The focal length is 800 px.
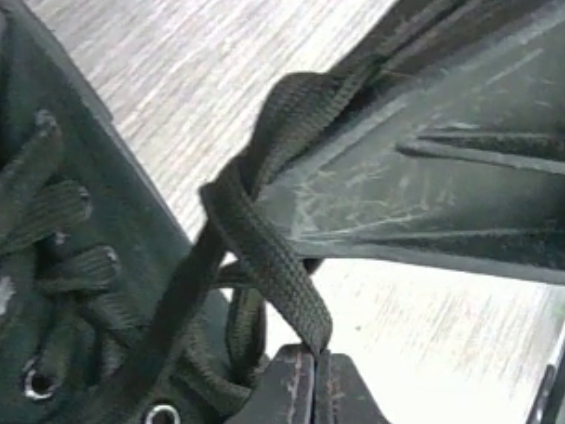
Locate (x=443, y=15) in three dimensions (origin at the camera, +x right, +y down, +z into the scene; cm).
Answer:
(2.9, -3.5, 14.5)

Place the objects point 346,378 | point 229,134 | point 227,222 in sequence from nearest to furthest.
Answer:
point 346,378, point 227,222, point 229,134

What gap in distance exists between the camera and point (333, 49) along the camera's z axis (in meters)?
0.326

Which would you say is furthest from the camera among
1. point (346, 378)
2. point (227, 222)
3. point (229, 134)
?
point (229, 134)

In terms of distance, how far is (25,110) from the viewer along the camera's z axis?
0.165 m

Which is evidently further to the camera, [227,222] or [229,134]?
[229,134]

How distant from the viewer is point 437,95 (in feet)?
0.463

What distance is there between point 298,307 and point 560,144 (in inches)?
2.38

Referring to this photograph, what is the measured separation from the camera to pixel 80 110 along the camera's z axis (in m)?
0.186

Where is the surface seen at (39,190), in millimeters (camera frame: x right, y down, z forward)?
(-49, -4, 166)

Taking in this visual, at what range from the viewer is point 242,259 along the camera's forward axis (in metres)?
0.143

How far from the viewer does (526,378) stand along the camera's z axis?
485mm

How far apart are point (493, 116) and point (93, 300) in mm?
91

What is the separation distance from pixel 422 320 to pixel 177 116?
17.8 cm

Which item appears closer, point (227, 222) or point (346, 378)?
point (346, 378)

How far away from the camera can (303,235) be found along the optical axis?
5.89 inches

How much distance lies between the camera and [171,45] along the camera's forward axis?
0.256m

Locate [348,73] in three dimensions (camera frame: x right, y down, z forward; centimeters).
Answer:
(1.2, -2.5, 14.6)

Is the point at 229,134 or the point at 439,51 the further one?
the point at 229,134

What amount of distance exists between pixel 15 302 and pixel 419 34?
92 millimetres

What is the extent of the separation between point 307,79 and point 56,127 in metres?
0.059

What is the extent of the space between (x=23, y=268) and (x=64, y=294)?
0.040 feet

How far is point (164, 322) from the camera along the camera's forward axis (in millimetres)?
153
